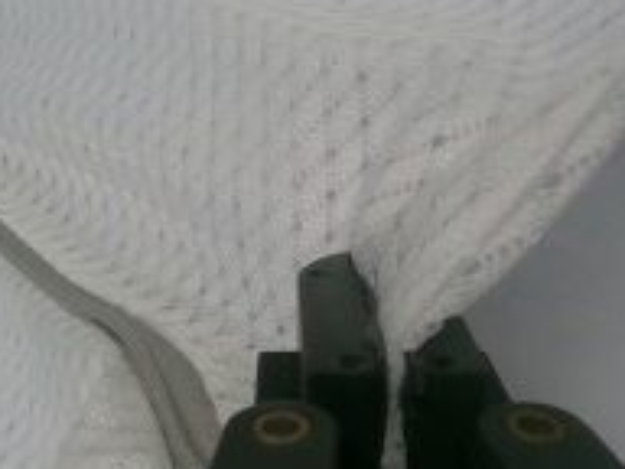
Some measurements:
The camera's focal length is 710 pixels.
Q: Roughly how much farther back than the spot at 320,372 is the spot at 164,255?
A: About 3.0 inches.
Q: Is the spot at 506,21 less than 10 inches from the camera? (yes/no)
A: Yes.
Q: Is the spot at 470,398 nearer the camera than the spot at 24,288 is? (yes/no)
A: Yes.
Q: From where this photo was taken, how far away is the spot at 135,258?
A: About 6.2 inches.
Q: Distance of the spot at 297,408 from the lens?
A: About 2.9 inches.
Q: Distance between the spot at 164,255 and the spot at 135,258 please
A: About 0.4 inches.
